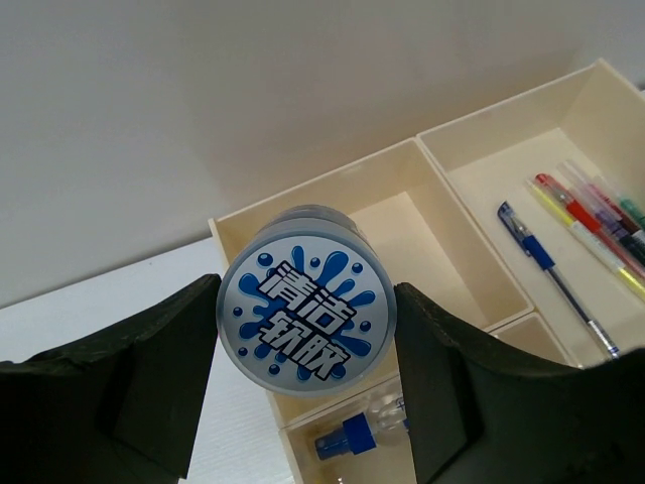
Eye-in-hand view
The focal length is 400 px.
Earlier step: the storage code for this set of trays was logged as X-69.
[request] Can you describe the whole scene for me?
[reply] Cream-coloured open trays sit on a white surface next to a plain grey-white wall. The tray on the right holds several colourful pens, and a clear item with a blue cap lies in a lower compartment. In front of them, two dark gripper fingers hold a round container with a blue and white lid.
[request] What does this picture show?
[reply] A dark gripper is holding a round container with a blue splash design and Chinese characters on its lid, above cream-coloured open trays.
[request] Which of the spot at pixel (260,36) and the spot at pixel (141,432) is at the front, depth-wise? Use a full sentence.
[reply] Between the spot at pixel (260,36) and the spot at pixel (141,432), the one closer to the camera is the spot at pixel (141,432).
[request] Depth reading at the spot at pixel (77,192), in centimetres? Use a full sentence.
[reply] Relative to the camera, the spot at pixel (77,192) sits at a depth of 26.4 cm.
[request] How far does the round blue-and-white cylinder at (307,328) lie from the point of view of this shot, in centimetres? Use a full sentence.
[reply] The z-distance from the camera to the round blue-and-white cylinder at (307,328) is 13.1 cm.
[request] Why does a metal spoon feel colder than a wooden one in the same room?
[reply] Metal conducts heat away from your hand faster than wood does.
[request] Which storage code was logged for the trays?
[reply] X-69
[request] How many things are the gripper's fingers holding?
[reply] Just one.
